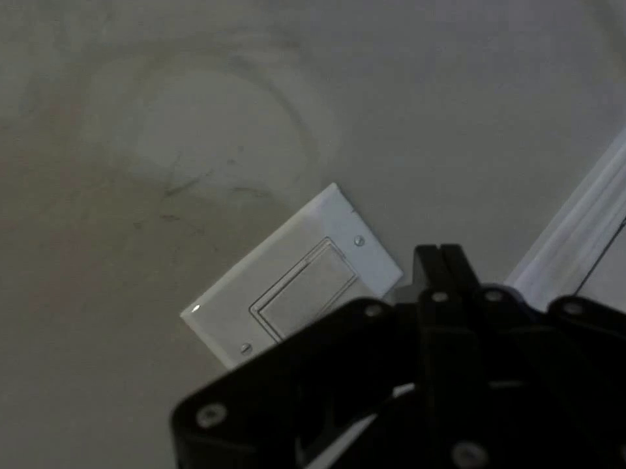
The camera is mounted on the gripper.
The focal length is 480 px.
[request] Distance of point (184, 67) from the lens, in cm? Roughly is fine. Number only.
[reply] 28
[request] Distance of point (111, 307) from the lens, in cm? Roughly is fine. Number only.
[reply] 26
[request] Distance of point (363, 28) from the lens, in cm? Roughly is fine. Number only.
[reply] 32
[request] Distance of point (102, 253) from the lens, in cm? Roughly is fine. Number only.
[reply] 26
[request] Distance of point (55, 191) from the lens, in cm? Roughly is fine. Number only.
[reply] 25
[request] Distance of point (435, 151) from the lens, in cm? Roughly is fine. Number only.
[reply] 34
